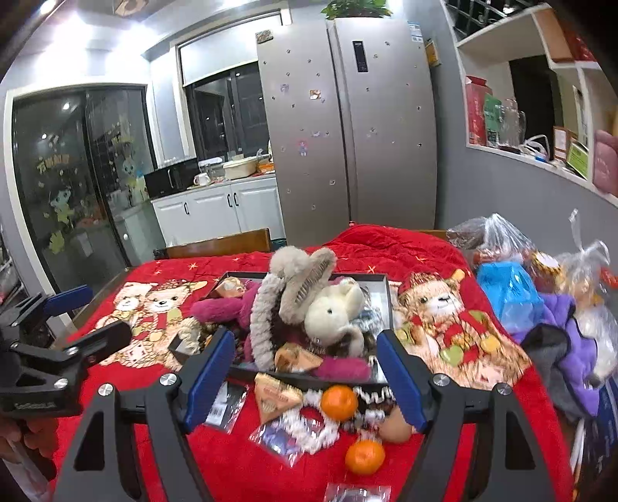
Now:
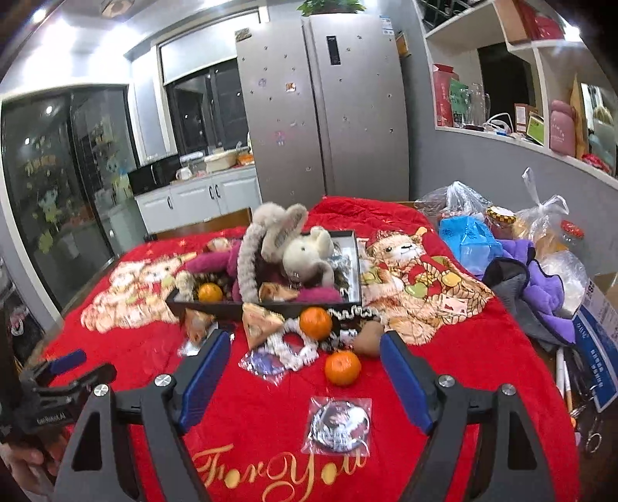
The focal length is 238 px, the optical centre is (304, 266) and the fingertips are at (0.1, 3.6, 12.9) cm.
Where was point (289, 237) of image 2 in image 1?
[312, 290]
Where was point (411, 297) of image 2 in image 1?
[446, 366]
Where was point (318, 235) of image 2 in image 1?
[348, 291]
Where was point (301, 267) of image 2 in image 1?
[326, 334]
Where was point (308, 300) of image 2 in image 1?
[332, 374]
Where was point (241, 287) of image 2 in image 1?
[255, 349]
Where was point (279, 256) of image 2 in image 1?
[300, 318]
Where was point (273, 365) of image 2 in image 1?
[288, 443]
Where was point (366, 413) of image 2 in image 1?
[383, 501]
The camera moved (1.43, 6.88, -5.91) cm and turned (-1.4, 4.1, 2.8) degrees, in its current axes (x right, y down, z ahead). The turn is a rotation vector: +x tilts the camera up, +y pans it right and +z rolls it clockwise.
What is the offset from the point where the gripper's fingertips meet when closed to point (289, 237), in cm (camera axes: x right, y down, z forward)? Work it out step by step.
Same point in image 1: (312, 290)
Lens distortion: small
Without the rotation = (312, 290) rotated by (1.4, -4.1, -2.8) degrees = (296, 284)
Parallax in y = 284 - 237 = 47 px
Pixels from centre = 284 - 266 = 18 px
Depth = (focal length * move down - pixels from centre * move ahead) / parallax = (238 * 6.88 - 18 * (-5.91)) / 47 = (1637.44 - (-106.38)) / 47 = 1743.82 / 47 = 37.1 cm
Right of the camera = (x - centre x) * depth / focal length = (289 - 304) * 37.1 / 238 = -2.3 cm
Down from the camera = (y - centre y) * depth / focal length = (237 - 266) * 37.1 / 238 = -4.5 cm
From the fingertips = (right, down, depth) - fingertips = (-2.3, -4.5, 37.1) - (0.1, 3.6, 12.9) = (-2.4, -8.1, 24.2) cm
Would closing now pinch that exact spot? no
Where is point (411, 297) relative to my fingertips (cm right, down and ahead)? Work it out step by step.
Same point in image 1: (446, 366)
Lens distortion: too large to triangulate
Estimated depth ~ 32.8 cm
Right of the camera ~ 16.0 cm
Down from the camera ~ 4.7 cm
From the fingertips = (right, down, depth) - fingertips = (16.0, 4.7, 32.8) - (0.1, 3.6, 12.9) = (15.9, 1.1, 19.9) cm
Would closing now pinch that exact spot? no
